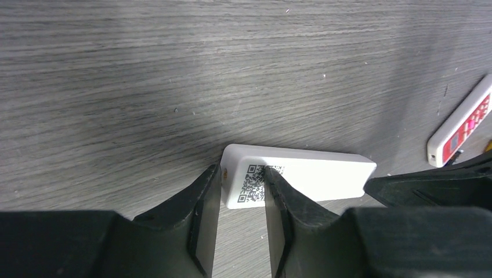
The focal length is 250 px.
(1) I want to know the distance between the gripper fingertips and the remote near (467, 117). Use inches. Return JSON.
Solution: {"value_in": 12.6}
